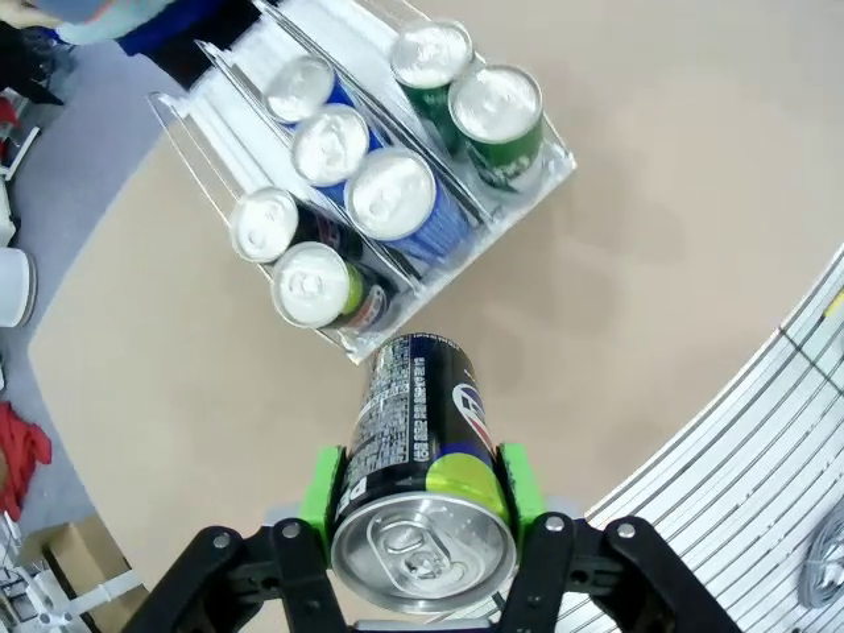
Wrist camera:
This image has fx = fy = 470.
### In this wrist-camera image, is the green can at column 496, row 99 closer to the camera than the rack at column 218, row 125 or farther from it? Return JSON.
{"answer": "closer"}

### Would the blue can at column 400, row 205 turn out narrow enough for fingers spreading to 3 cm? Return JSON.
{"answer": false}

### With respect to the image's vertical axis, is the green can at column 496, row 99 displaced down or up from the blue can at column 400, row 205? Return JSON.
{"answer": "up"}

### Relative to the rack at column 218, row 125, is the blue can at column 400, row 205 farther from or closer to the camera? Return JSON.
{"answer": "closer"}

### Which way along the image's horizontal axis does the blue can at column 400, row 205 need to go to meet the rack at column 218, row 125? Reply with left or right. Return JSON.
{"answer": "left"}

### From the viewpoint of the camera, is the green can at column 496, row 99 to the right or left of the rack at column 218, row 125? Return JSON.
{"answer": "right"}

